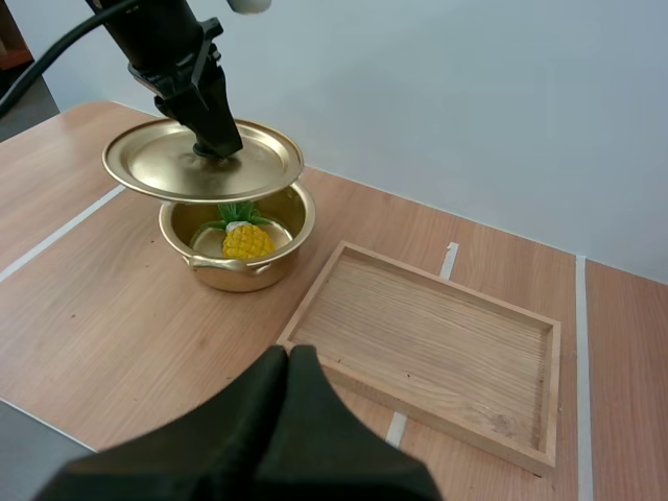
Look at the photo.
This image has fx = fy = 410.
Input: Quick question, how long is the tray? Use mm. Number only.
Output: 260
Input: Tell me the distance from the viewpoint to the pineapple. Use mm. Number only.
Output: 430
